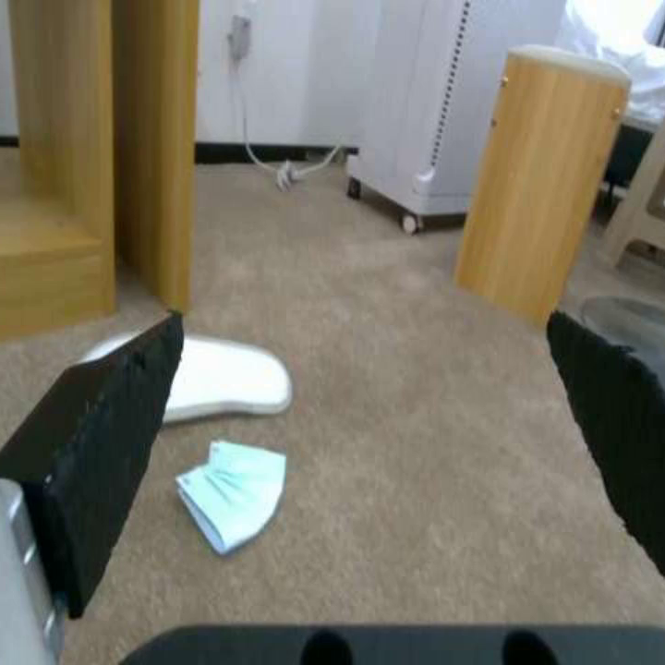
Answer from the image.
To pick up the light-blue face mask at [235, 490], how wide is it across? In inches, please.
4.5
